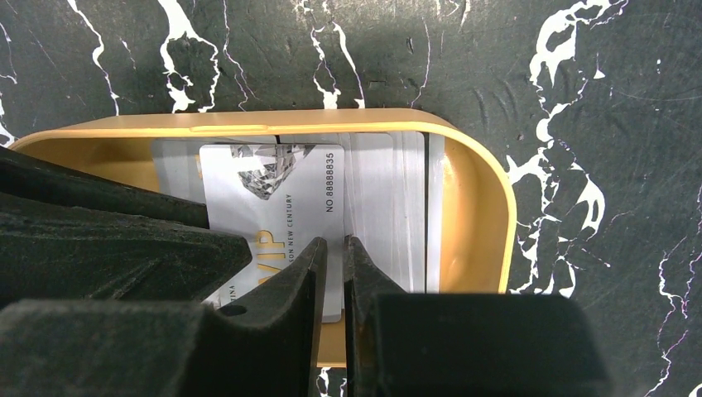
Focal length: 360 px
If you compare the card at <274, 184> and the pale whitish strip at <181, 29>, the one nearest the gripper jaws is the card.
